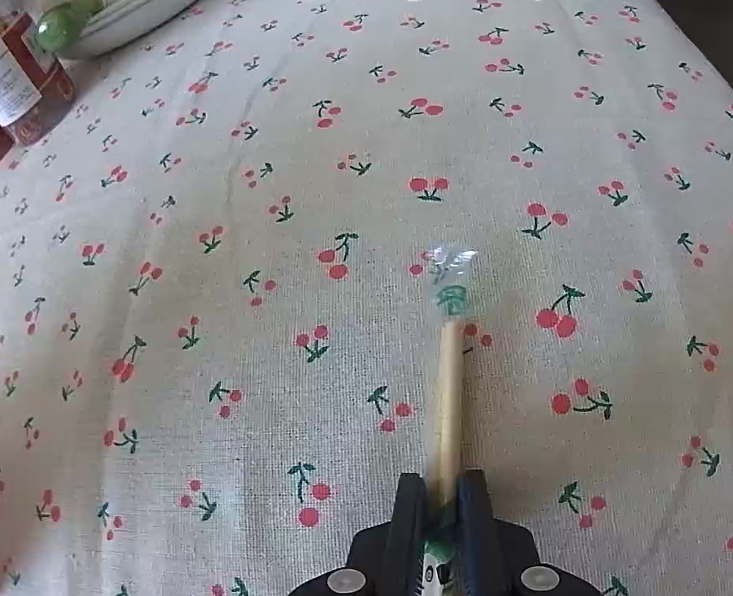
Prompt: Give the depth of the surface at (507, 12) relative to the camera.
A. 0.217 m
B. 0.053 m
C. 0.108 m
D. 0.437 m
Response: A

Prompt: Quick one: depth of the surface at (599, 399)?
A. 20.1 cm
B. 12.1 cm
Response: B

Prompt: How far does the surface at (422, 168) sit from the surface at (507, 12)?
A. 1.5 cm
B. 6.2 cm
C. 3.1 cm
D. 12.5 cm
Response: D

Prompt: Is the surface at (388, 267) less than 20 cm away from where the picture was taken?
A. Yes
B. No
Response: A

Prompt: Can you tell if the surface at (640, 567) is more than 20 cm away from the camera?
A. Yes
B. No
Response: B

